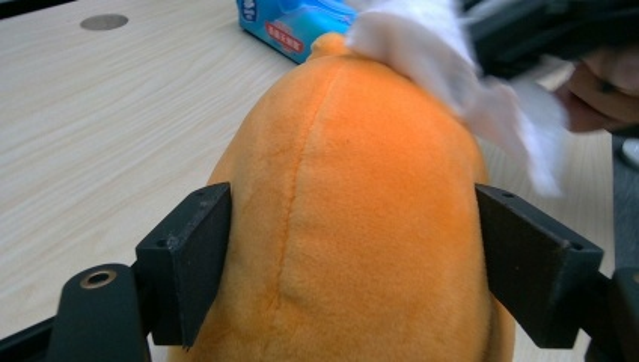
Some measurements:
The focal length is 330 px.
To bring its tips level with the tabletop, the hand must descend 3.0 in.
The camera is 6.4 in above the tabletop.
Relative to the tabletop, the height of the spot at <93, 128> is 0.0 in.
